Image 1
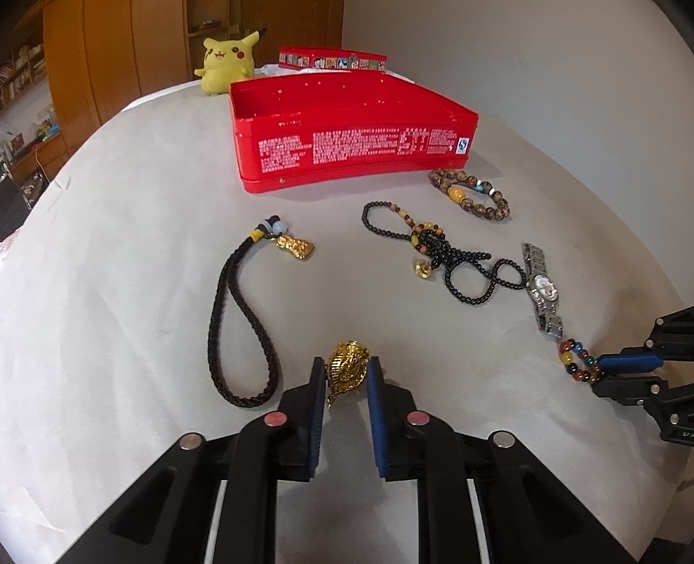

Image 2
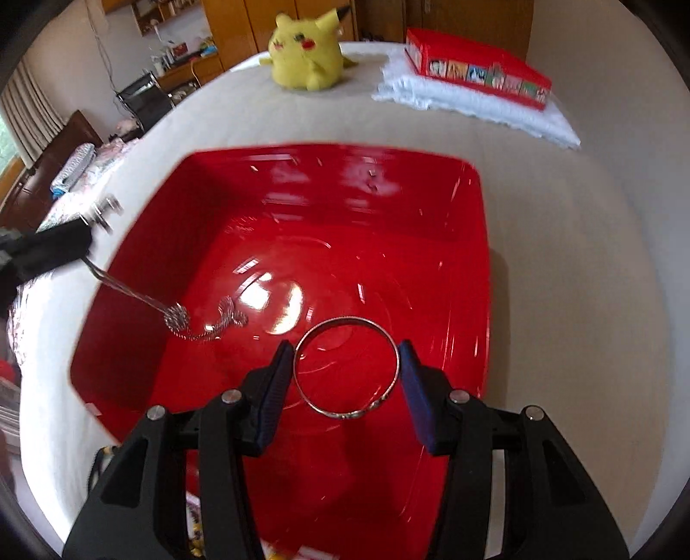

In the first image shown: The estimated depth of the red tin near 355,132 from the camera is 0.211 m.
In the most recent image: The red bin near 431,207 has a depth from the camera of 0.187 m.
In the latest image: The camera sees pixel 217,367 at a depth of 0.166 m.
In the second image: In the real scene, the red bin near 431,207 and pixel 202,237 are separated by 0.206 m, point to point.
